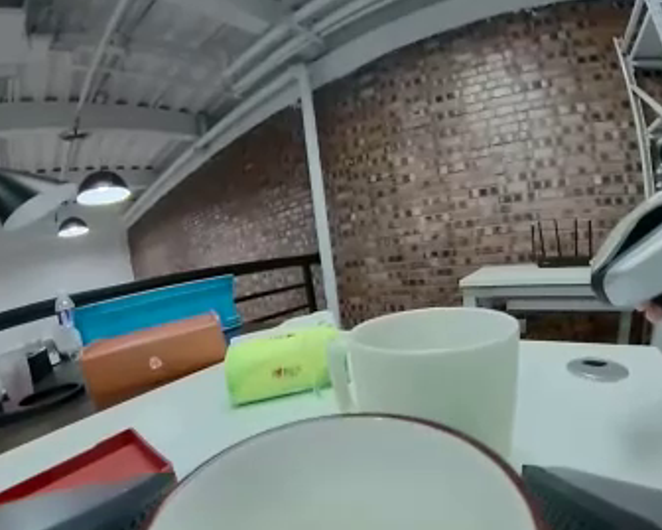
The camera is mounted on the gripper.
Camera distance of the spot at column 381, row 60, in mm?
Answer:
2072
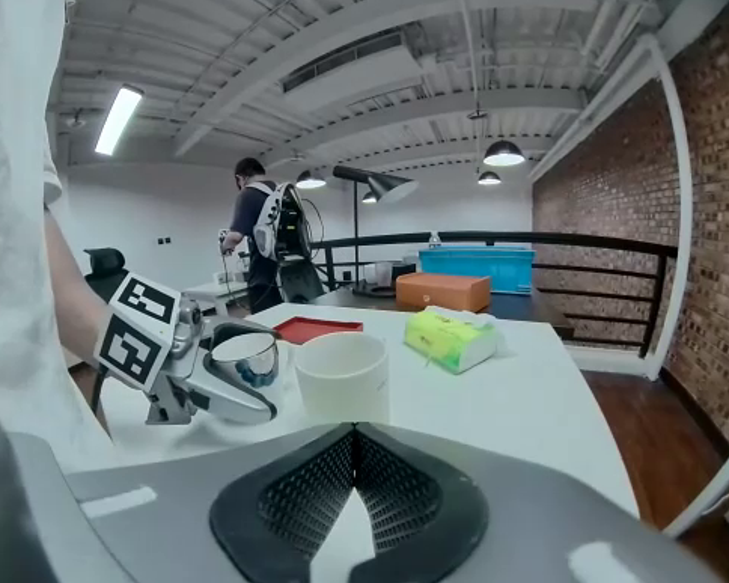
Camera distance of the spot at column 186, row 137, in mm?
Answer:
2383
